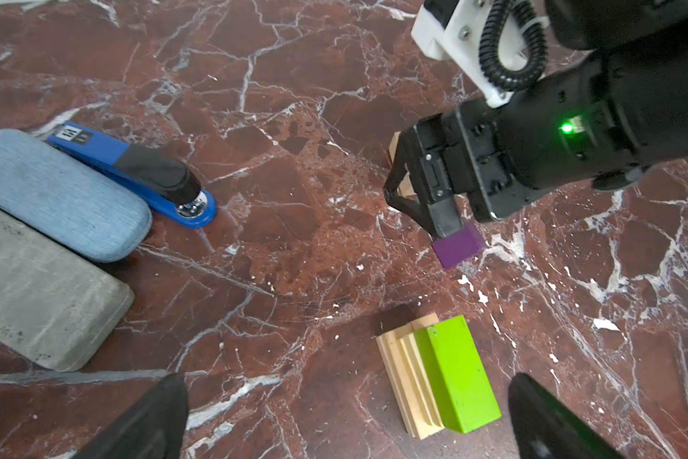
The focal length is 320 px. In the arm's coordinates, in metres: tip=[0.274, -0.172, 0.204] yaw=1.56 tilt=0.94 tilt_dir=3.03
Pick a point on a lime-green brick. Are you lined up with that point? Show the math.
Lime-green brick: pixel (456, 371)
Where the gripper would land if lowered vertically: (315, 388)
Gap right in the image ≈ 0.086 m
Gap up in the image ≈ 0.009 m
Image right, in the arm's axes = (cos(yaw), sin(yaw)) = (cos(1.56), sin(1.56)) = (0.011, 1.000)
Image up, in the arm's axes = (-sin(yaw), cos(yaw)) = (-1.000, 0.011)
Move = gap right × image right + gap up × image up = 0.086 × (0.011, 1.000) + 0.009 × (-1.000, 0.011) = (-0.008, 0.086) m
Target = tip + move = (0.274, -0.172) + (-0.008, 0.086) = (0.266, -0.086) m
Length of the move = √((-0.008)² + 0.086²) = 0.086 m
Lined up (within 0.02 m)? 0.086 ≥ 0.02, so no
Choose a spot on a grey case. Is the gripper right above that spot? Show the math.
Grey case: pixel (9, 278)
Where the gripper would land if lowered vertically: (315, 388)
Gap right in the image ≈ -0.232 m
Gap up in the image ≈ 0.070 m
Image right, in the arm's axes = (cos(yaw), sin(yaw)) = (cos(1.56), sin(1.56)) = (0.011, 1.000)
Image up, in the arm's axes = (-sin(yaw), cos(yaw)) = (-1.000, 0.011)
Move = gap right × image right + gap up × image up = -0.232 × (0.011, 1.000) + 0.070 × (-1.000, 0.011) = (-0.073, -0.231) m
Target = tip + move = (0.274, -0.172) + (-0.073, -0.231) = (0.201, -0.403) m
Length of the move = √((-0.073)² + (-0.231)²) = 0.242 m
Lined up (within 0.02 m)? 0.242 ≥ 0.02, so no
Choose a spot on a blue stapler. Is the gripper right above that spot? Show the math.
Blue stapler: pixel (136, 171)
Where the gripper would land if lowered vertically: (315, 388)
Gap right in the image ≈ -0.155 m
Gap up in the image ≈ 0.148 m
Image right, in the arm's axes = (cos(yaw), sin(yaw)) = (cos(1.56), sin(1.56)) = (0.011, 1.000)
Image up, in the arm's axes = (-sin(yaw), cos(yaw)) = (-1.000, 0.011)
Move = gap right × image right + gap up × image up = -0.155 × (0.011, 1.000) + 0.148 × (-1.000, 0.011) = (-0.150, -0.153) m
Target = tip + move = (0.274, -0.172) + (-0.150, -0.153) = (0.124, -0.325) m
Length of the move = √((-0.150)² + (-0.153)²) = 0.214 m
Lined up (within 0.02 m)? 0.214 ≥ 0.02, so no
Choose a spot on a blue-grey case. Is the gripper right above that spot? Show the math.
Blue-grey case: pixel (53, 194)
Where the gripper would land if lowered vertically: (315, 388)
Gap right in the image ≈ -0.223 m
Gap up in the image ≈ 0.134 m
Image right, in the arm's axes = (cos(yaw), sin(yaw)) = (cos(1.56), sin(1.56)) = (0.011, 1.000)
Image up, in the arm's axes = (-sin(yaw), cos(yaw)) = (-1.000, 0.011)
Move = gap right × image right + gap up × image up = -0.223 × (0.011, 1.000) + 0.134 × (-1.000, 0.011) = (-0.136, -0.222) m
Target = tip + move = (0.274, -0.172) + (-0.136, -0.222) = (0.138, -0.394) m
Length of the move = √((-0.136)² + (-0.222)²) = 0.260 m
Lined up (within 0.02 m)? 0.260 ≥ 0.02, so no
